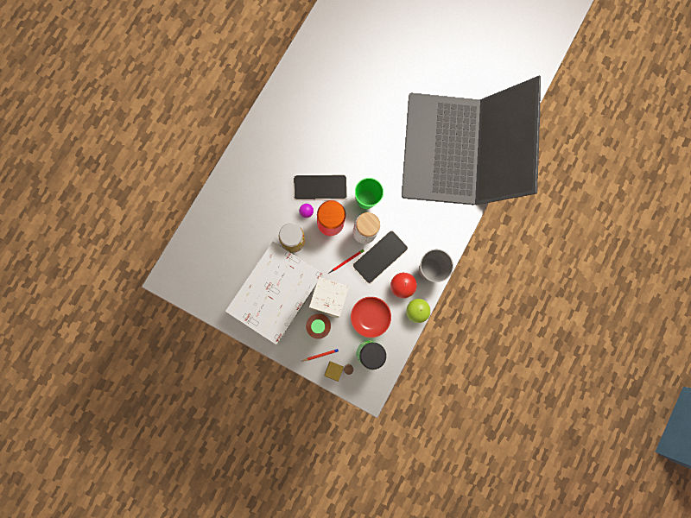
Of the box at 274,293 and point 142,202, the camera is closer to the box at 274,293.
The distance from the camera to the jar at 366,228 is 1.25 m.
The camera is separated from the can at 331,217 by 1.26 m.
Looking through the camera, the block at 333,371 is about 1.28 m away.
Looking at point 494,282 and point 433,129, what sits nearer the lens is point 433,129.
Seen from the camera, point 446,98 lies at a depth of 1.42 m.
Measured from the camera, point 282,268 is 1.28 m away.
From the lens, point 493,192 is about 1.33 m away.
